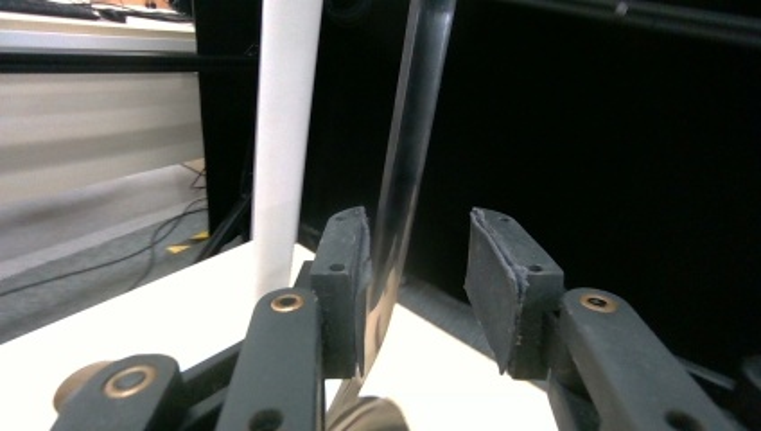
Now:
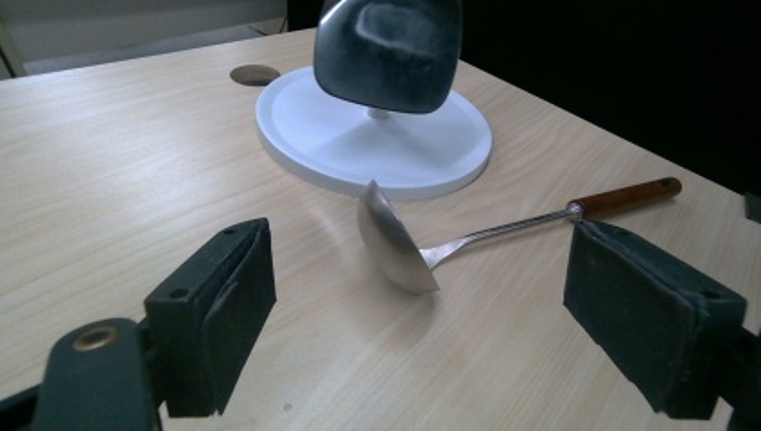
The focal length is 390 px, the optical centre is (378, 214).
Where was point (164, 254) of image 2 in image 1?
out of view
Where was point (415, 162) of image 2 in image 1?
out of view
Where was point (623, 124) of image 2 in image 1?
hidden
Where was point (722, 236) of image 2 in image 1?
out of view
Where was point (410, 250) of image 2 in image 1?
out of view
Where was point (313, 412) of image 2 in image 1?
out of view
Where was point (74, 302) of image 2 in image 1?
out of view
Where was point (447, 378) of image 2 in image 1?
out of view
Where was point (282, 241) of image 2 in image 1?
out of view
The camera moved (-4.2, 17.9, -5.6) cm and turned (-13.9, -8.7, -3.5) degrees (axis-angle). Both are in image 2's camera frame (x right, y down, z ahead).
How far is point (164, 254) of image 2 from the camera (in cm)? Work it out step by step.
In image 1: out of view, so can't triangulate
Depth: about 22.0 cm
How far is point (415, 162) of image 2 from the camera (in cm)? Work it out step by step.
In image 1: out of view, so can't triangulate
Depth: about 30.4 cm
